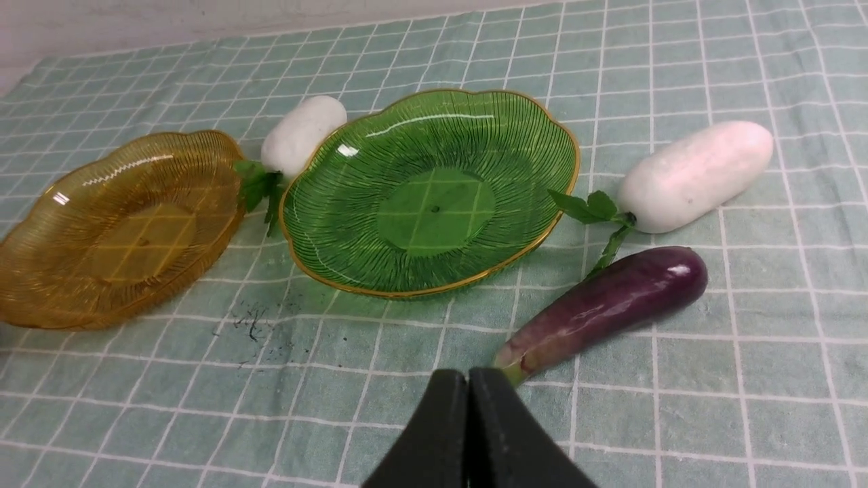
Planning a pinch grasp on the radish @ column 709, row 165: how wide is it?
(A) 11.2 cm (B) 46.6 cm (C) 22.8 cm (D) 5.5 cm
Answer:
D
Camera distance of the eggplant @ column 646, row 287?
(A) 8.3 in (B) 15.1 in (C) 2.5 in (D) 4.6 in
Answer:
B
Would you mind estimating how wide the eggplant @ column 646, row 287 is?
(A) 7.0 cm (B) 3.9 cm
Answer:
B
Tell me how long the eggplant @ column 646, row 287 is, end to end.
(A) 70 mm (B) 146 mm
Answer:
B
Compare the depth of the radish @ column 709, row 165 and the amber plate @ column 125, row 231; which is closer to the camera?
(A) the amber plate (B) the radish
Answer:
B
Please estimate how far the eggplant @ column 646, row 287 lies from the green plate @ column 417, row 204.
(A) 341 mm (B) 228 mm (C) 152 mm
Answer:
B
